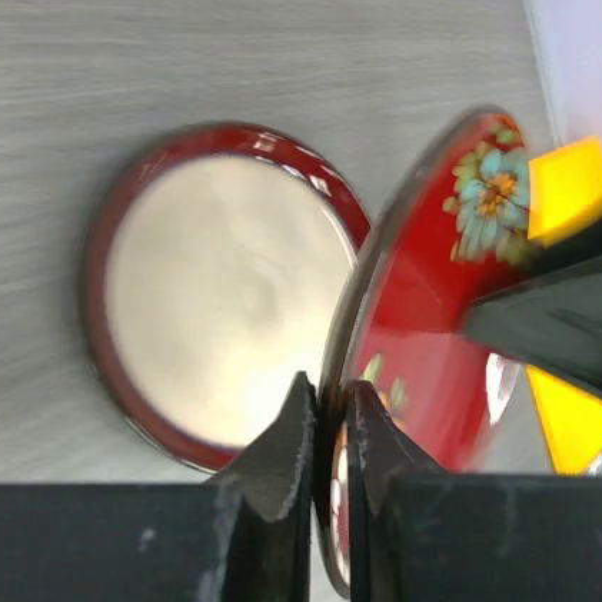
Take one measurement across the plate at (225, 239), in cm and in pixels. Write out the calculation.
Actual span ≈ 18.8 cm
Edges: (154, 444), (264, 127)
Span in the image = √((264 - 154)² + (444 - 127)²) = 336 px
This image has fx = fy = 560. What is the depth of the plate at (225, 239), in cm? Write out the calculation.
Distance from the camera = focal length × actual span / span in the image = 560 × 18.8 / 336 = 31.3 cm
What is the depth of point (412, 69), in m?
0.447
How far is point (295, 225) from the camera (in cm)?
35.3
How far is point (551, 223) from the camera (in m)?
0.562
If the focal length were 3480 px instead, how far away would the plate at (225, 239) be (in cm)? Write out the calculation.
Distance from the camera = focal length × actual span / span in the image = 3480 × 18.8 / 336 = 194.7 cm
